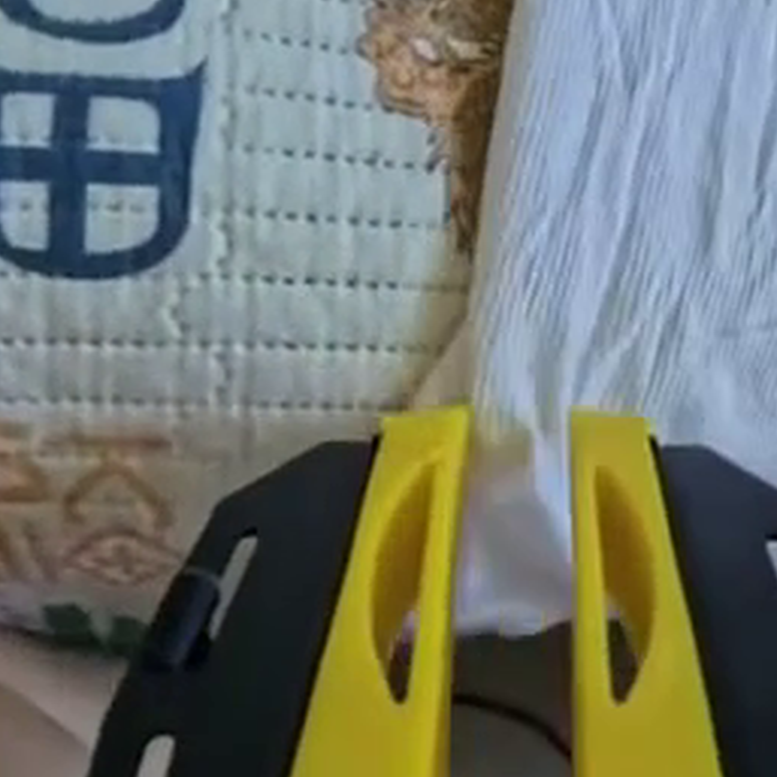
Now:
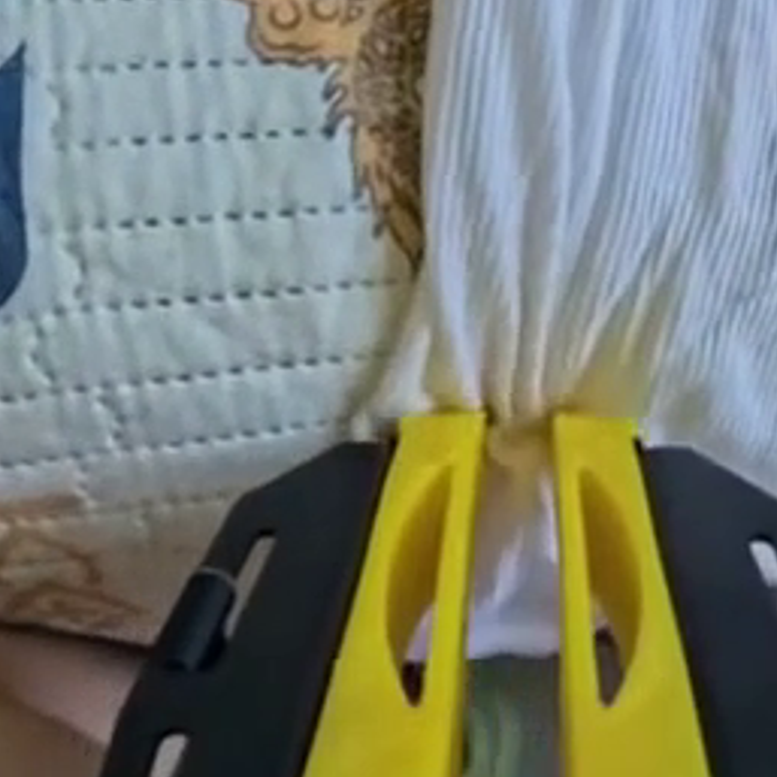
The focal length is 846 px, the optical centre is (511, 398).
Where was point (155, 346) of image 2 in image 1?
[273, 315]
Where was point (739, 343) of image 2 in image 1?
[723, 371]
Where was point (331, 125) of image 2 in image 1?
[432, 163]
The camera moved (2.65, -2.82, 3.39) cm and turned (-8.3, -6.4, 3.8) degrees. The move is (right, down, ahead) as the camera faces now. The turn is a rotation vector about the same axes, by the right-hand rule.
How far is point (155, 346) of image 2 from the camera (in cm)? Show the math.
Match in image 1: (273, 315)
Lens distortion: too large to triangulate
Depth by eye ≈ 12.1 cm
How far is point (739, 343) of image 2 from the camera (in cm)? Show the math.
Match in image 1: (723, 371)
Lens distortion: small
Without the rotation = (723, 371) rotated by (8.3, 6.4, -3.8) degrees = (825, 226)
Disparity in y = 226 - 343 = -117 px
Pixels from centre = 226 - 398 = -172 px
Depth = (focal length × move down - pixels from centre × move ahead) / disparity = (846 × (-2.82) - (-172) × 3.39) / (-117) = (-2385.72 - (-583.08)) / (-117) = -1802.64 / (-117) = 15.4 cm
